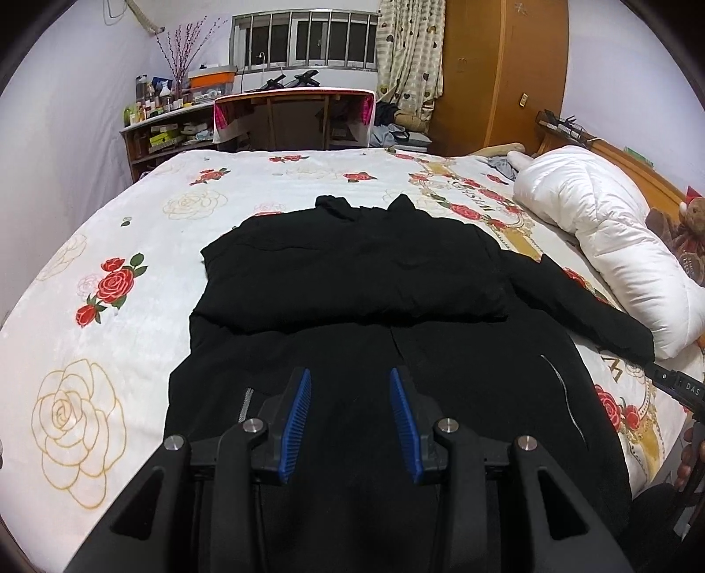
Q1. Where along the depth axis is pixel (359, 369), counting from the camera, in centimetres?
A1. 25.3 cm

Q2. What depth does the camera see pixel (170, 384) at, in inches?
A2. 8.3 in

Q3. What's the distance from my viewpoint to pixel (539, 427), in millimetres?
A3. 201 mm

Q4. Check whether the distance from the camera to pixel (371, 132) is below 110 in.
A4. yes

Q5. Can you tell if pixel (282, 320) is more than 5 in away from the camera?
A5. yes

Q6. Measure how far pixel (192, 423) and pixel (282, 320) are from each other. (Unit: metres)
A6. 0.144 m

